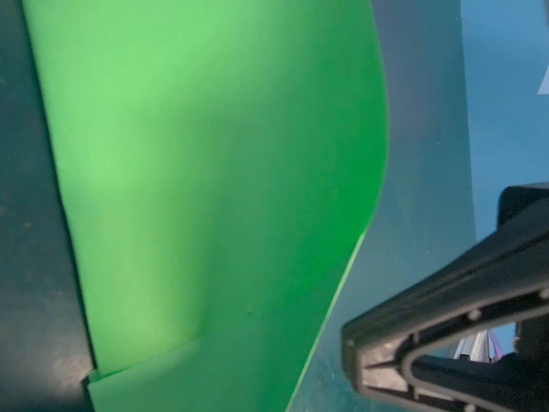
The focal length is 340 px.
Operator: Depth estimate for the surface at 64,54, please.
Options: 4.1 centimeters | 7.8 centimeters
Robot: 7.8 centimeters
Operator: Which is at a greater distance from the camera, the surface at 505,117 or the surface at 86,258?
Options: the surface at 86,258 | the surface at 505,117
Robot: the surface at 505,117
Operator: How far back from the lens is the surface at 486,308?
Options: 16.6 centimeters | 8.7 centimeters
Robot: 8.7 centimeters
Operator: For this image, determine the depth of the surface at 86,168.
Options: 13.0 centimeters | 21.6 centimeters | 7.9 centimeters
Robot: 7.9 centimeters
